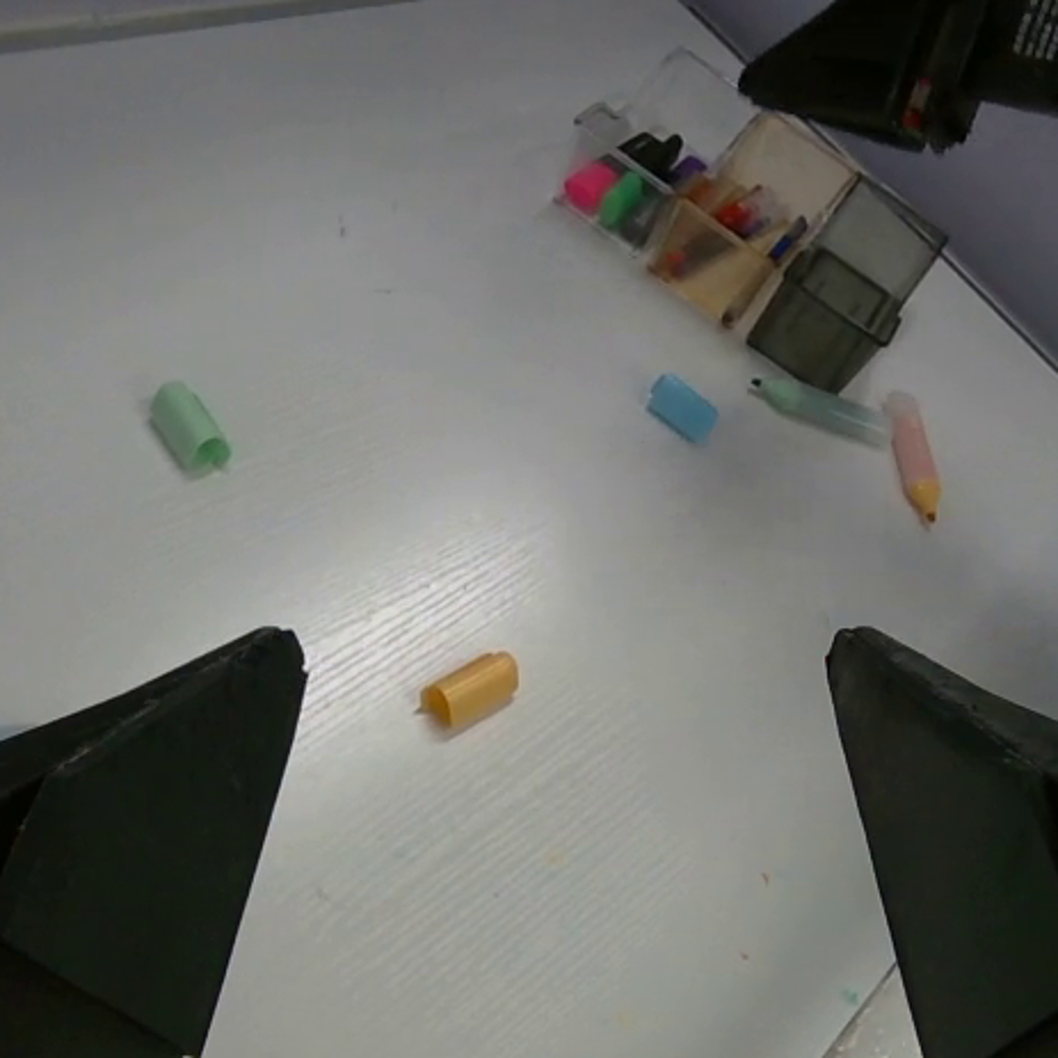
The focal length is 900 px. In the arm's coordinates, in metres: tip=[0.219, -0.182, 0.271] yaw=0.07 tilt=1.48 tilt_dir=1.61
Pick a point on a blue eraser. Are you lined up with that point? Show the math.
Blue eraser: at (675, 403)
Spot straight below the gripper: (379, 932)
Error right in the image ~ 0.133 m
Error up in the image ~ 0.302 m
Image right, in the arm's axes = (cos(yaw), sin(yaw)) = (cos(0.07), sin(0.07)) = (0.998, 0.070)
Image up, in the arm's axes = (-sin(yaw), cos(yaw)) = (-0.070, 0.998)
Move = error right * image right + error up * image up = 0.133 * (0.998, 0.070) + 0.302 * (-0.070, 0.998) = (0.112, 0.311) m
Goal = tip + move = (0.219, -0.182) + (0.112, 0.311) = (0.331, 0.129) m
Length of the move = sqrt(0.112**2 + 0.311**2) = 0.331 m
Lined up (within 0.02 m)? 0.331 >= 0.02, so no
